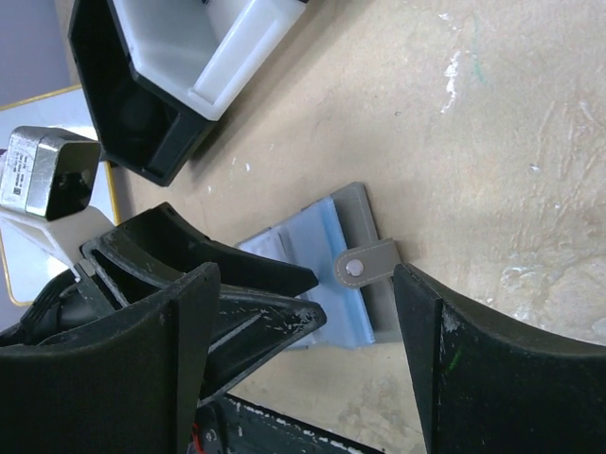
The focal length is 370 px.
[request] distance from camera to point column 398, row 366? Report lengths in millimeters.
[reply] I'd say 245 millimeters.
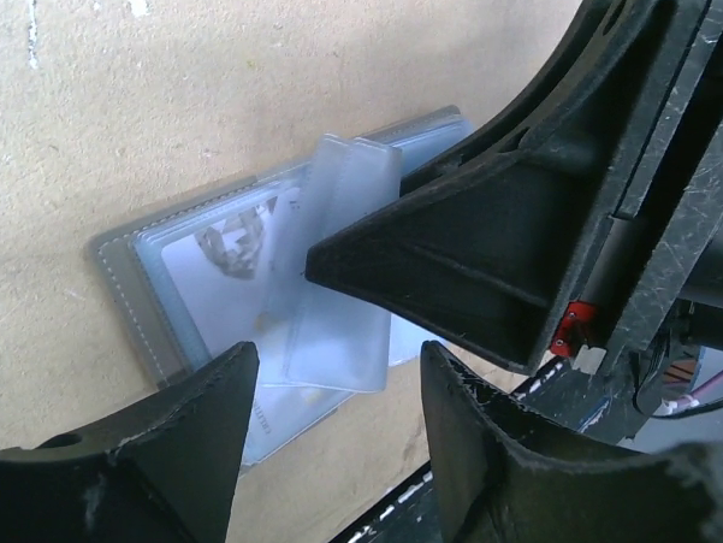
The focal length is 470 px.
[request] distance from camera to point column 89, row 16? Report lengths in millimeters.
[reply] I'd say 130 millimeters.
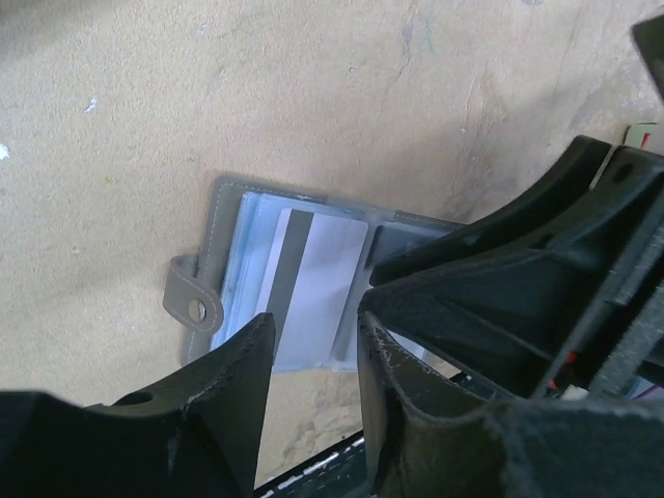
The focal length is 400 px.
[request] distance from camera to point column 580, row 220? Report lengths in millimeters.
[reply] I'd say 137 millimeters.
